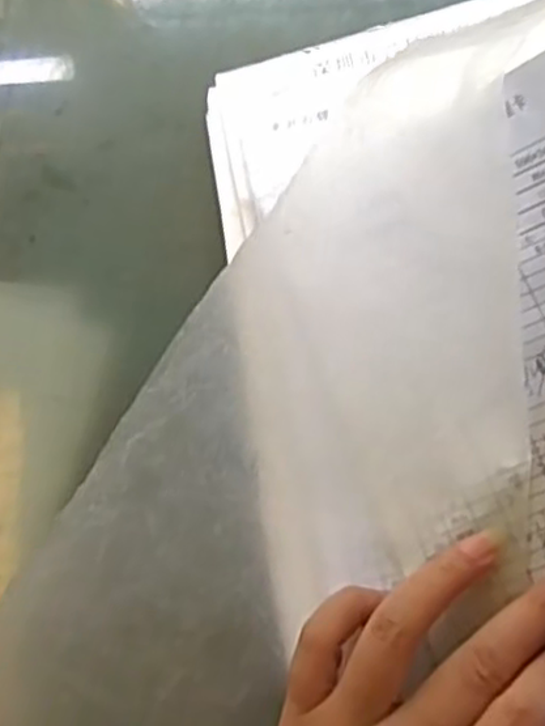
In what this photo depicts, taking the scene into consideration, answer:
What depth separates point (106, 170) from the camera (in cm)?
39.3

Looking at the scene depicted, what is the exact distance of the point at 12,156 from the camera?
0.402 meters

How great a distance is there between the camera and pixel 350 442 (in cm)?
34.4

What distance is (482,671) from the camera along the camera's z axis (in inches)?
11.87

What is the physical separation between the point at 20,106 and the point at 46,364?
0.126 metres

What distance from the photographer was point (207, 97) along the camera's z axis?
1.234ft

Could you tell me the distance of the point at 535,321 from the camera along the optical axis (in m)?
0.330

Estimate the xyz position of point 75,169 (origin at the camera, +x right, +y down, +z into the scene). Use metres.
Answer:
(-0.093, -0.092, 0.394)

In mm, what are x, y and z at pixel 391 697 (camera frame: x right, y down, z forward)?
(41, 107, 306)

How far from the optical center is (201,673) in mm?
325

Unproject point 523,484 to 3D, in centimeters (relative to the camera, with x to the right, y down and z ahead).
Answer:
(9.8, 4.5, 33.4)

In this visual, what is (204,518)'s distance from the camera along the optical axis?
294 millimetres

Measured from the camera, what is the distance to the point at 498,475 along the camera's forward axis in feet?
1.097

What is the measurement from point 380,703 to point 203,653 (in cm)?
6.3
